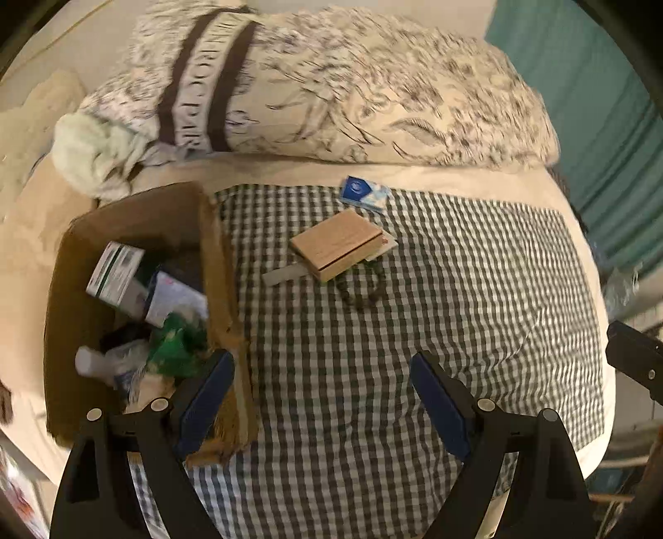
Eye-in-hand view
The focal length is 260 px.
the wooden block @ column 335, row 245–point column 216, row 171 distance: 27.8 cm
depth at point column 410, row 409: 27.1 cm
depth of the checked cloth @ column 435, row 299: 33.0 cm
